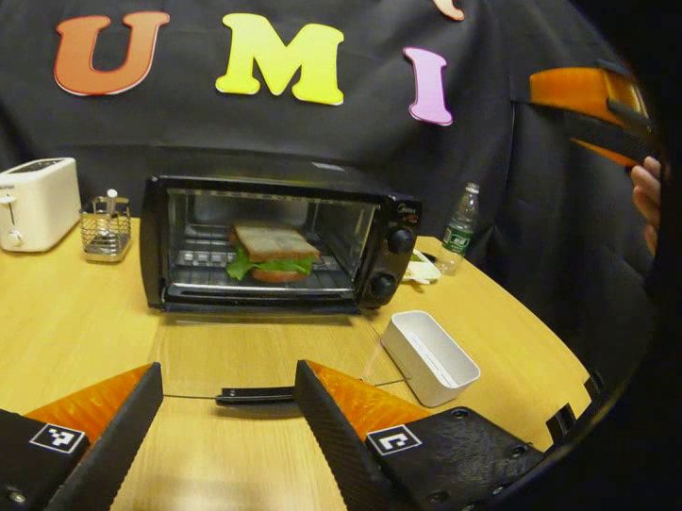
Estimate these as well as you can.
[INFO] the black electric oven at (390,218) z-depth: 36.1 centimetres
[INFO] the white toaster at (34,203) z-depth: 27.5 centimetres
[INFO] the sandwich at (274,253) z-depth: 36.1 centimetres
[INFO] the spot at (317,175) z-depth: 38.7 centimetres
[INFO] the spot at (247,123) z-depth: 63.5 centimetres
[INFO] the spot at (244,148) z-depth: 65.3 centimetres
